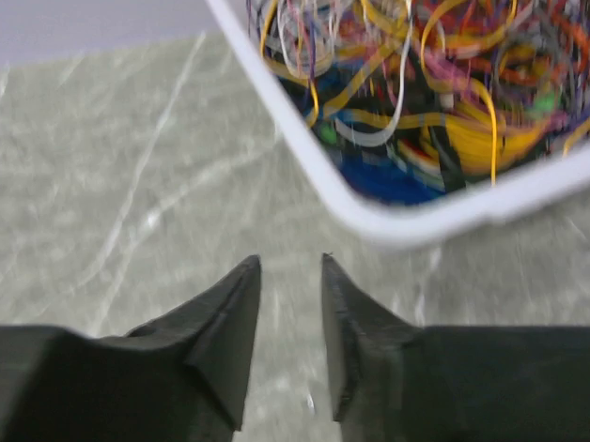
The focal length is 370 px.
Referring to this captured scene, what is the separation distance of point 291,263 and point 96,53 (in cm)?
37.8

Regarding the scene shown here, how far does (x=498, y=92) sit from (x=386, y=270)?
0.457 feet

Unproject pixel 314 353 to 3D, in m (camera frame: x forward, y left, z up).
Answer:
(0.234, -0.012, -0.084)

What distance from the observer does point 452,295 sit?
0.804 feet

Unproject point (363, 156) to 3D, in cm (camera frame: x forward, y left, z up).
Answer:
(25.3, -4.7, 4.4)

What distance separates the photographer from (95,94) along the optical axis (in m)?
0.40

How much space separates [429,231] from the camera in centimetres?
15.6

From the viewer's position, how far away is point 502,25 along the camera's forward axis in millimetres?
235

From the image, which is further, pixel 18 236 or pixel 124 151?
pixel 124 151

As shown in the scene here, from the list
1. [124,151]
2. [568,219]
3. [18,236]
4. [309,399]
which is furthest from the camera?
[124,151]

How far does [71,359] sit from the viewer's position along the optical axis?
34 mm

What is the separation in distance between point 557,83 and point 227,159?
0.25 m

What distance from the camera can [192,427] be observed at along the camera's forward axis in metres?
0.07

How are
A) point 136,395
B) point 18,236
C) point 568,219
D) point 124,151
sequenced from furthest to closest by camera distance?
1. point 124,151
2. point 18,236
3. point 568,219
4. point 136,395

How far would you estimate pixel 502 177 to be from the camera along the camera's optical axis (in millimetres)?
237

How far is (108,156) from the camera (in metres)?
0.35

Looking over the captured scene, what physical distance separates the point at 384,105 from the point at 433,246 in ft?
0.35

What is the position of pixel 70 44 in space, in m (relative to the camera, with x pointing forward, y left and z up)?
(0.448, 0.272, 0.214)

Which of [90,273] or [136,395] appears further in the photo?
[90,273]

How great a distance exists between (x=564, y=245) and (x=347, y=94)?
0.19 m

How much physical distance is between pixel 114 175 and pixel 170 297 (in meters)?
0.14

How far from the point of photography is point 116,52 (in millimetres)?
445

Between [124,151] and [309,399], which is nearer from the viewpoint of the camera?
[309,399]
